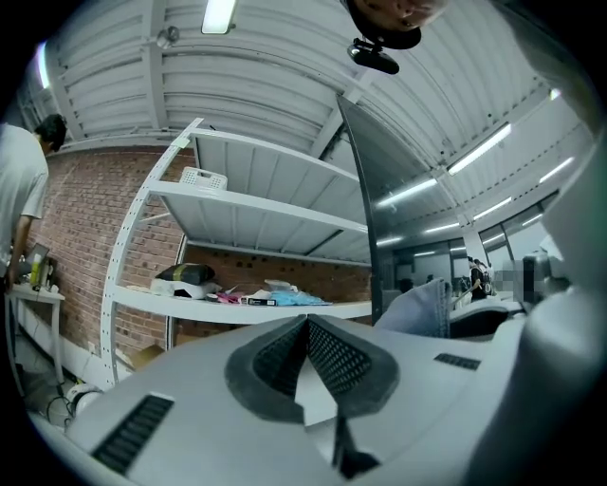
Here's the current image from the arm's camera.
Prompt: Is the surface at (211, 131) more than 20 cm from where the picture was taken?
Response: Yes

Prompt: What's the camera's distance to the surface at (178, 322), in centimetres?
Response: 73.5 cm

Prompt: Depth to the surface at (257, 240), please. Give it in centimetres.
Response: 93.3 cm

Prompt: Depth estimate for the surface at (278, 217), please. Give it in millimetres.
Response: 684 mm

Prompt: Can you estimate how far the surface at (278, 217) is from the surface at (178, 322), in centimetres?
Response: 100.3 cm

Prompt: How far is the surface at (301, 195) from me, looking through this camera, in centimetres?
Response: 113.5 cm

